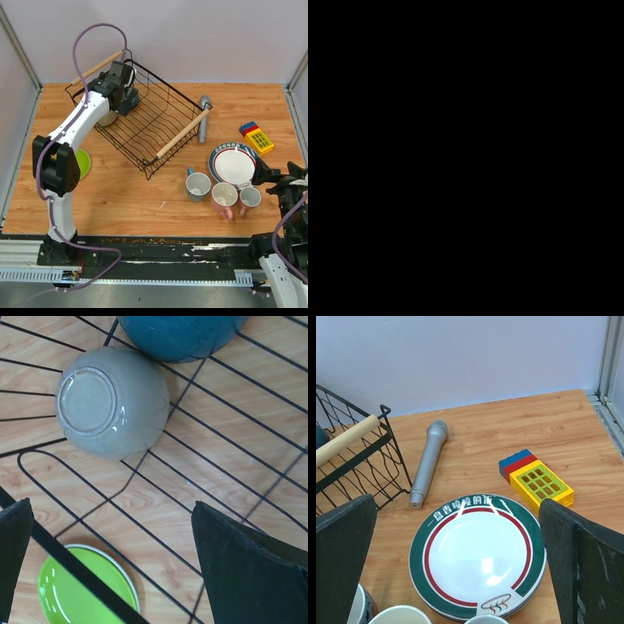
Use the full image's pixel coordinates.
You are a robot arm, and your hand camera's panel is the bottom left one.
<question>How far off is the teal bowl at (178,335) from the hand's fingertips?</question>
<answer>0.15 metres.</answer>
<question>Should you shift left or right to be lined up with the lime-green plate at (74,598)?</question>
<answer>The answer is left.</answer>
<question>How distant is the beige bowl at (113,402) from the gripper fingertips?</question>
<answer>Something like 0.11 metres.</answer>
